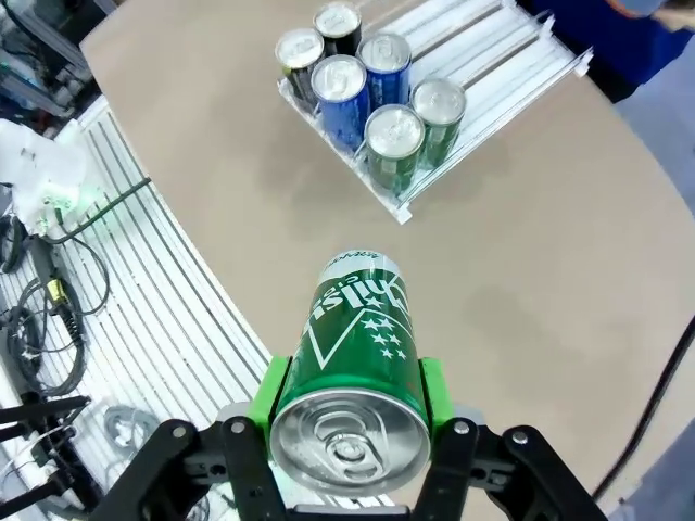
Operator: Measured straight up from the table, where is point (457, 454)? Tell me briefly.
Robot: It's 36.3 cm up.
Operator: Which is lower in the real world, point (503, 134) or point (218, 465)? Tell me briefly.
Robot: Point (503, 134) is lower.
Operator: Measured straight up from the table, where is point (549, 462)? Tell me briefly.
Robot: It's 36.6 cm up.
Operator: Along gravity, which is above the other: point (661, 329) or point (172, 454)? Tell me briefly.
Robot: It's point (172, 454).
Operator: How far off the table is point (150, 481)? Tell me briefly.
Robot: Its height is 38.1 cm.
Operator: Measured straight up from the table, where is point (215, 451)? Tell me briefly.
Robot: It's 36.2 cm up.
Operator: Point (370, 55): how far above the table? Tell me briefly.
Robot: Its height is 14.0 cm.
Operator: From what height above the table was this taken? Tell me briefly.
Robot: The camera is at 45.9 cm.
